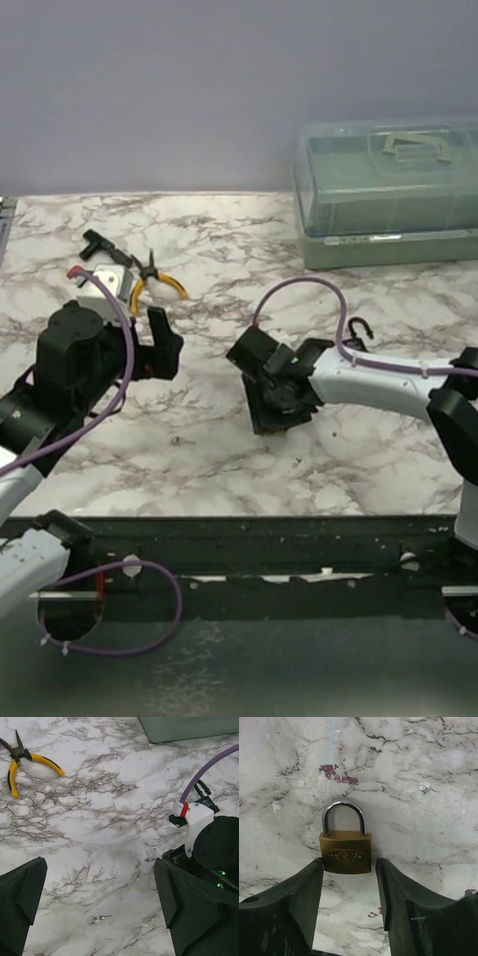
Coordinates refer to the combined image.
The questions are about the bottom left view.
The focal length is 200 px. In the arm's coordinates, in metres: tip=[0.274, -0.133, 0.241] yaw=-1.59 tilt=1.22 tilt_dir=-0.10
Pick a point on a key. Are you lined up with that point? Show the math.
Key: pixel (100, 918)
Where the gripper would land, going straight down: (77, 889)
Offset right in the image ≈ 0.045 m
Offset up in the image ≈ -0.050 m
Image right, in the arm's axes = (cos(yaw), sin(yaw)) = (cos(-1.59), sin(-1.59)) = (-0.019, -1.000)
Image up, in the arm's axes = (-sin(yaw), cos(yaw)) = (1.000, -0.019)
Move = offset right × image right + offset up × image up = 0.045 × (-0.019, -1.000) + (-0.050) × (1.000, -0.019) = (-0.051, -0.044) m
Target = tip + move = (0.274, -0.133) + (-0.051, -0.044) = (0.223, -0.177) m
Distance to move = √((-0.051)² + (-0.044)²) = 0.067 m
Lined up (within 0.02 m)? 0.067 ≥ 0.02, so no
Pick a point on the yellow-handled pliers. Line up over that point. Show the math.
Yellow-handled pliers: pixel (13, 770)
Where the gripper would land, going straight down: (77, 889)
Offset right in the image ≈ -0.139 m
Offset up in the image ≈ 0.223 m
Image right, in the arm's axes = (cos(yaw), sin(yaw)) = (cos(-1.59), sin(-1.59)) = (-0.019, -1.000)
Image up, in the arm's axes = (-sin(yaw), cos(yaw)) = (1.000, -0.019)
Move = offset right × image right + offset up × image up = -0.139 × (-0.019, -1.000) + 0.223 × (1.000, -0.019) = (0.226, 0.135) m
Target = tip + move = (0.274, -0.133) + (0.226, 0.135) = (0.500, 0.002) m
Distance to move = √(0.226² + 0.135²) = 0.263 m
Lined up before moving (within 0.02 m)? 0.263 ≥ 0.02, so no
